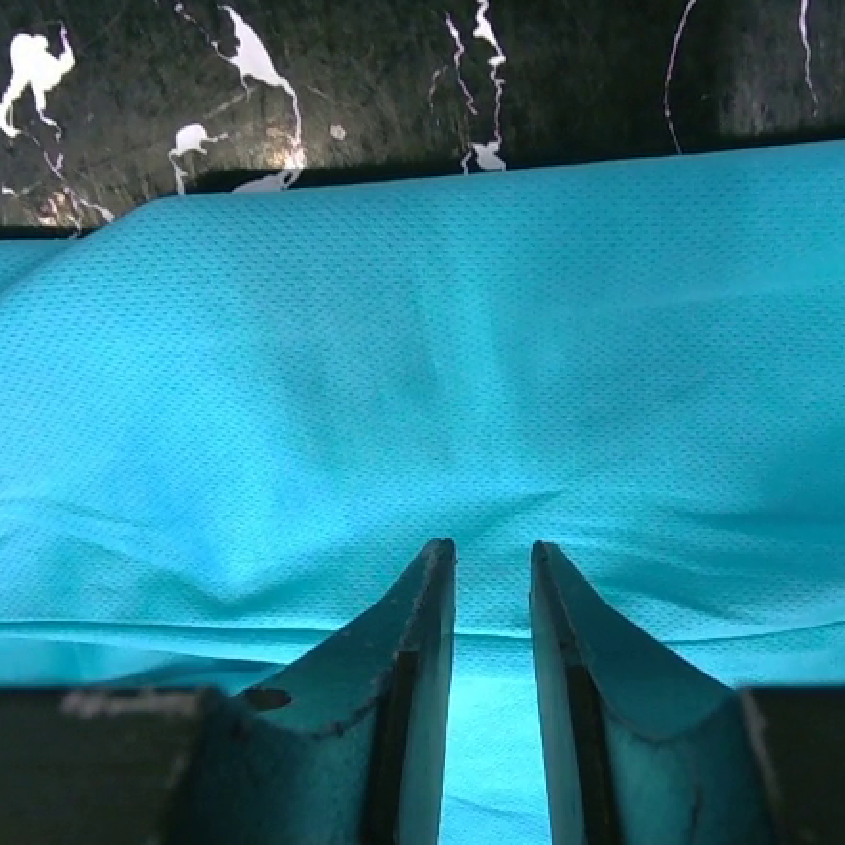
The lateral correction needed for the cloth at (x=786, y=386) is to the right.
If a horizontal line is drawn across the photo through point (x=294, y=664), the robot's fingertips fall above it.
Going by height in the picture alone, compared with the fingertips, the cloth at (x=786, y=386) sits higher.
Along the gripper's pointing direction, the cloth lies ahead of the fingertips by 2.9 centimeters.
